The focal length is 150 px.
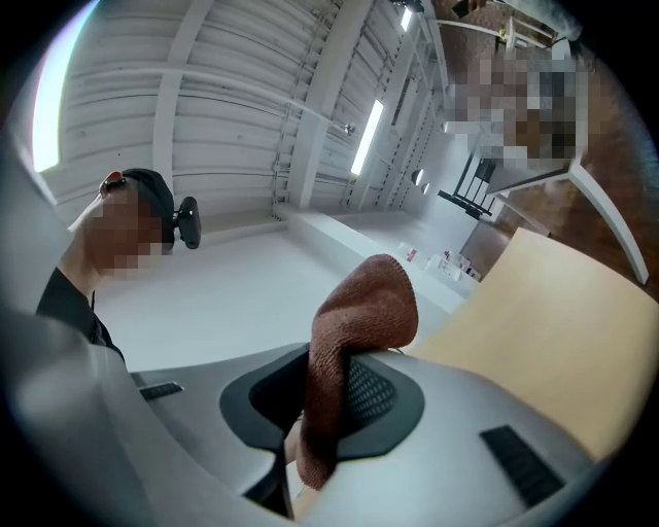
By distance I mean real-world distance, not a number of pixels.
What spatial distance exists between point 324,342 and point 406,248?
6.271 ft

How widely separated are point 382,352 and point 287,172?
6.312 ft

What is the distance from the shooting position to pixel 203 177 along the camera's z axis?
989mm

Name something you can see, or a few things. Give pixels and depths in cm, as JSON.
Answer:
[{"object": "cloth", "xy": [355, 335], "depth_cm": 8.1}]

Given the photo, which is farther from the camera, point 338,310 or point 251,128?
point 251,128

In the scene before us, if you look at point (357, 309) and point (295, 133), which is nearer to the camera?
point (357, 309)

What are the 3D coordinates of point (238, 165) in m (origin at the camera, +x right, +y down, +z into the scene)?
(-0.836, -0.878, 1.159)

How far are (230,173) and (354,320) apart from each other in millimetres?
1631

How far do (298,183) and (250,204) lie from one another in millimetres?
554

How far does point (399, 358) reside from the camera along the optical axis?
0.070 meters

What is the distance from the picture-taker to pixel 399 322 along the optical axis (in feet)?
0.287

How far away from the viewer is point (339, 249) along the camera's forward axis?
4.559 feet

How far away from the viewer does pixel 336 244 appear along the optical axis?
54.77 inches

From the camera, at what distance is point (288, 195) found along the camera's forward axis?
1718 mm

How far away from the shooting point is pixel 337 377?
0.076 m

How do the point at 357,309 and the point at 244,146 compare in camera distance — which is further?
the point at 244,146

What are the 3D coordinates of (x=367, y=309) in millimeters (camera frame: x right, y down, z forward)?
(22, 28, 89)

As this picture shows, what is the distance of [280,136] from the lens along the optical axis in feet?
4.155
